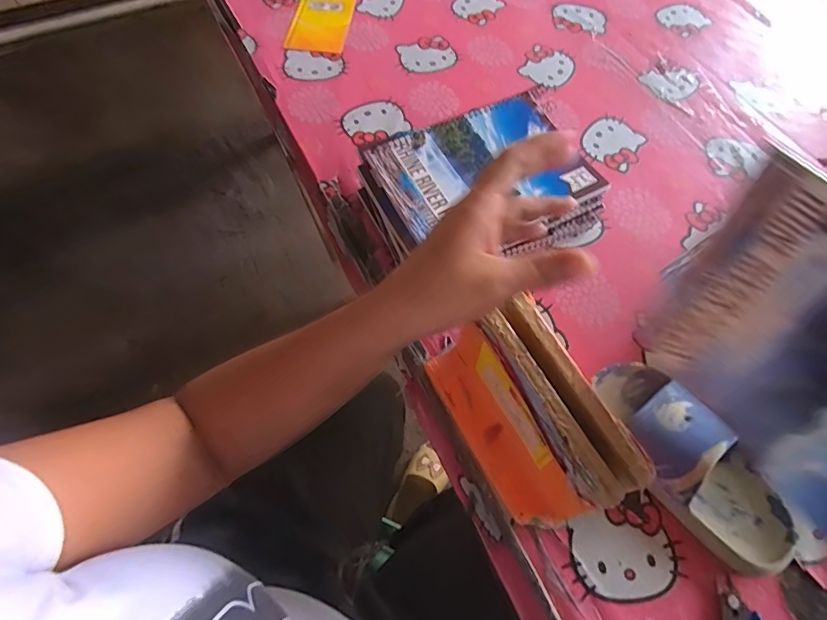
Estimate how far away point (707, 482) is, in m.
0.339
